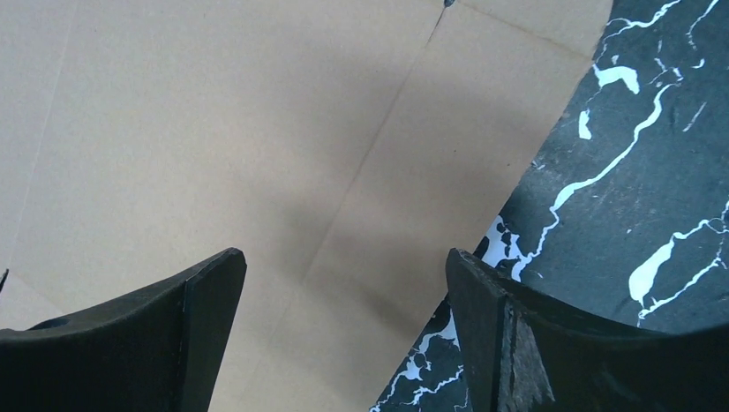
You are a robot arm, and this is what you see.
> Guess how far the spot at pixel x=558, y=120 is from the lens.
about 15.2 centimeters
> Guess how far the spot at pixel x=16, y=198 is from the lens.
about 23.6 centimeters
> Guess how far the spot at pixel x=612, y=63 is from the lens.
about 14.5 centimeters
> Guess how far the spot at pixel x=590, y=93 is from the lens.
about 14.8 centimeters
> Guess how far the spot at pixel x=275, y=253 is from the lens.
about 19.3 centimeters
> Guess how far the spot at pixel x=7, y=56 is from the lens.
about 22.3 centimeters
